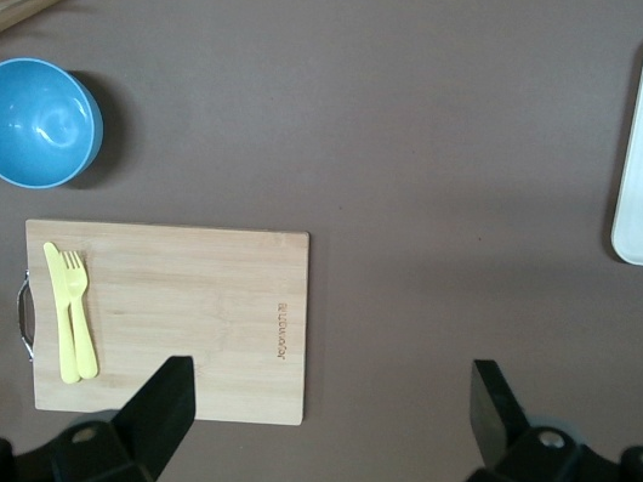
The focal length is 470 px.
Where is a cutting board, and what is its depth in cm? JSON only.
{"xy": [217, 296], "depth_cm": 55.4}
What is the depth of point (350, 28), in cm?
52.7
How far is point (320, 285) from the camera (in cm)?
56.4
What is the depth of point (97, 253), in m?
0.549
